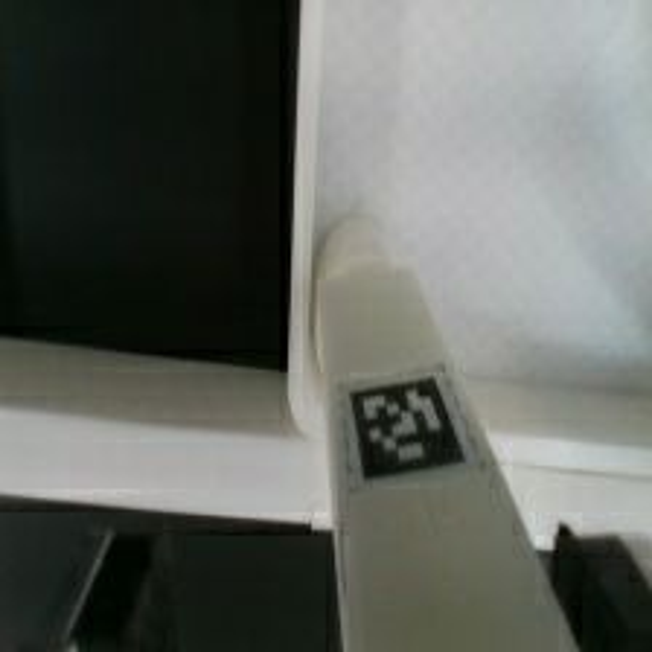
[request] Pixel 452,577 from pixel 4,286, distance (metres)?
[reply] 0.178 metres.
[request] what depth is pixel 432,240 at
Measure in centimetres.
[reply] 17.7 centimetres.
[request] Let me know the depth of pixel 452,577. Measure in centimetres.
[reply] 8.0 centimetres.
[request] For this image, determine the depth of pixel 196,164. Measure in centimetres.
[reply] 16.9 centimetres.
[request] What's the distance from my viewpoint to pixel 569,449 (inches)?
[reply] 6.7 inches.
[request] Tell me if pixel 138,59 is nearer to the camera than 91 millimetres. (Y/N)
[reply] N.
